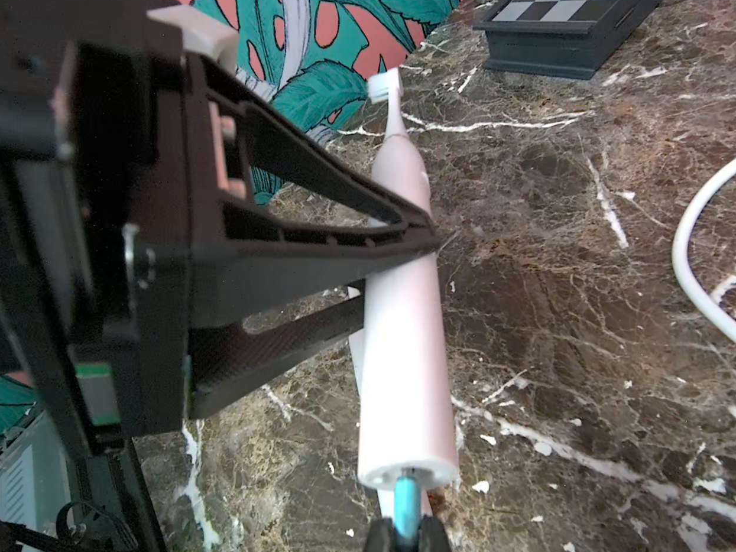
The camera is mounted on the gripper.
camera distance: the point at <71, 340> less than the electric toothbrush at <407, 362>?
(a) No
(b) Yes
b
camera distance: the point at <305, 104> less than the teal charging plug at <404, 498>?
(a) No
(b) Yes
a
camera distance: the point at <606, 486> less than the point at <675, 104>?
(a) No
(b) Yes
b
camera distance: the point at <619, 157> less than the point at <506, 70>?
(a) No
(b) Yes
b
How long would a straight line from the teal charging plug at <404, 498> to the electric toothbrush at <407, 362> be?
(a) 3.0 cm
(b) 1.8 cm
a
